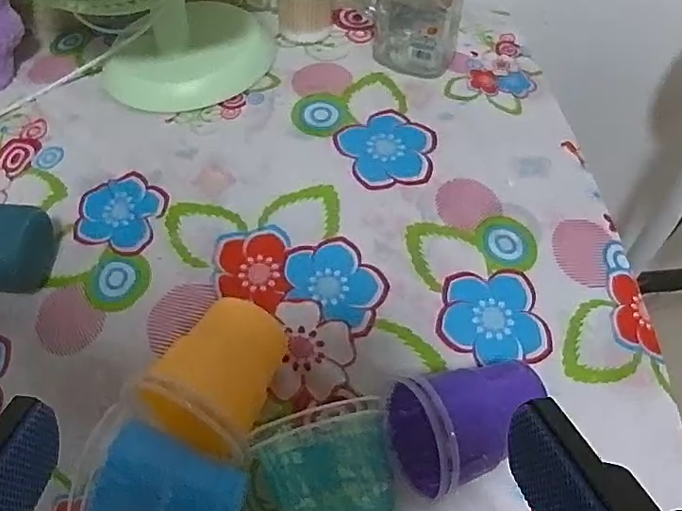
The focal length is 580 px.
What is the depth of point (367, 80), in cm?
52.4
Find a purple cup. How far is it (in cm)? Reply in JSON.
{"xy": [457, 428], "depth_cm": 25.3}
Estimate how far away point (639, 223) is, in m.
0.932
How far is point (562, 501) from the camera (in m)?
0.086
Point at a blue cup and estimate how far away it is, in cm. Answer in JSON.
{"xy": [164, 494], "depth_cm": 25.4}
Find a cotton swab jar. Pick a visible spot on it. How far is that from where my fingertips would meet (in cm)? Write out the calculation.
Where the fingertips would meet: at (286, 402), depth ≈ 12.9 cm
Cotton swab jar: at (303, 1), depth ≈ 52.9 cm
Ahead = object depth - fingertip depth = 52.9 - 12.9 = 40.0 cm
Right of the fingertips ≈ 2.0 cm
Down from the fingertips ≈ -27.0 cm
Total distance = √(ahead² + right² + down²) = √(40.0² + 2.0² + (-27.0)²) = 48.3 cm
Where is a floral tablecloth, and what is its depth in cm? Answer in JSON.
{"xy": [192, 164], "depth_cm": 46.8}
